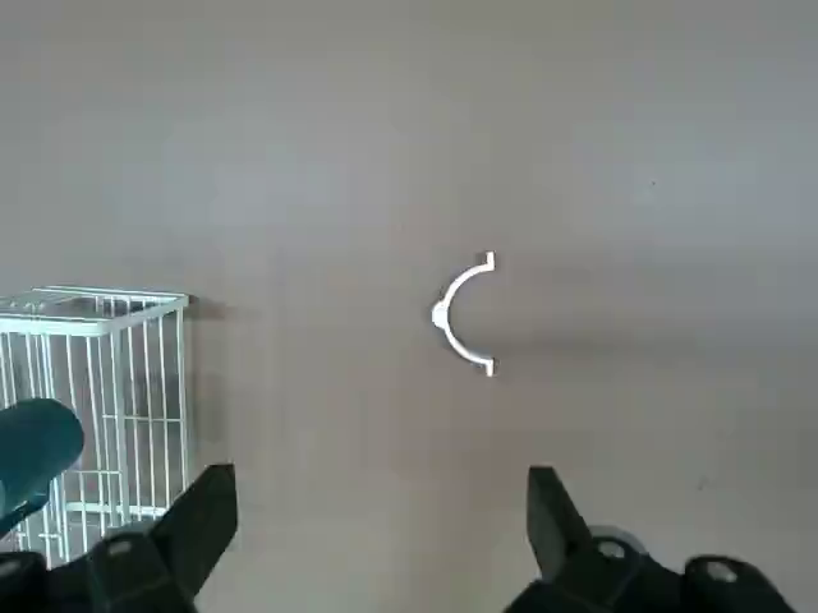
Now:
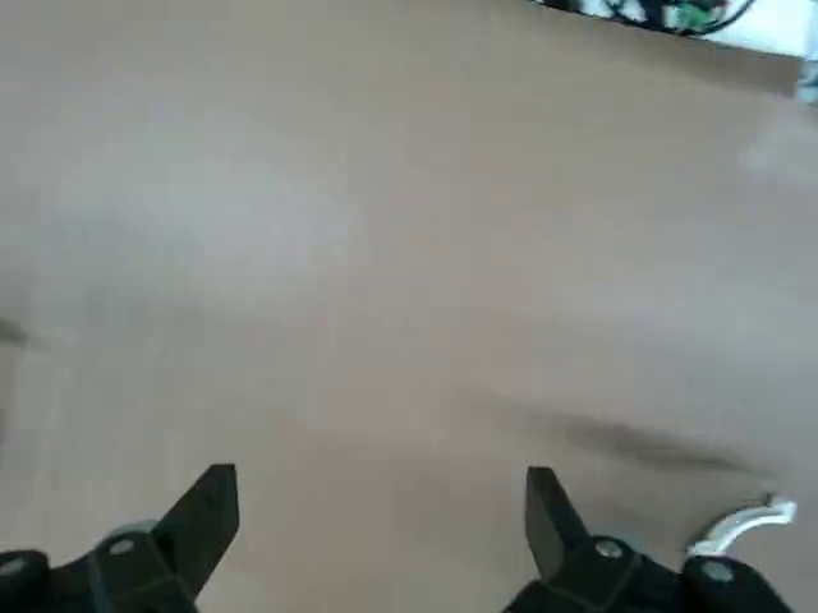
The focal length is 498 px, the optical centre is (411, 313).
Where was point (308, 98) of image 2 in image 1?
[422, 44]
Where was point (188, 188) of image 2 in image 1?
[331, 149]
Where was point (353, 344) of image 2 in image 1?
[505, 252]
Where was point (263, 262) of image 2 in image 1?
[412, 199]
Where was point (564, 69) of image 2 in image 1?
out of view
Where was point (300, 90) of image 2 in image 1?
[413, 38]
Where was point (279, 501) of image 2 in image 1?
[467, 401]
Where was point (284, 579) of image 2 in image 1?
[484, 465]
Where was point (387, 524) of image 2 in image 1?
[563, 398]
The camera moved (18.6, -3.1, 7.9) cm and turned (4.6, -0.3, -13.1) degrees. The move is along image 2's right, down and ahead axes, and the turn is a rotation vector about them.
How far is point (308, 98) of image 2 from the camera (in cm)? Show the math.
Match in image 1: (422, 44)
Lens distortion: small
Corrected for the turn = (422, 44) rotated by (-4.6, 0.3, 13.1) degrees = (478, 102)
Shift in x = 478 - 308 = 170 px
Pixels from centre = 478 - 411 = 67 px
Depth = (focal length * move right - pixels from centre * move ahead) / shift = (498 * 18.6 - 67 * 7.9) / 170 = (9262.8 - 529.3) / 170 = 8733.5 / 170 = 51.4 cm
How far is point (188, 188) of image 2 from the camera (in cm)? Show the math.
Match in image 1: (331, 149)
Lens distortion: small
Corrected for the turn = (331, 149) rotated by (-4.6, 0.3, 13.1) degrees = (369, 179)
Shift in x = 369 - 188 = 181 px
Pixels from centre = 369 - 411 = -42 px
Depth = (focal length * move right - pixels from centre * move ahead) / shift = (498 * 18.6 - (-42) * 7.9) / 181 = (9262.8 - (-331.8)) / 181 = 9594.6 / 181 = 53.0 cm
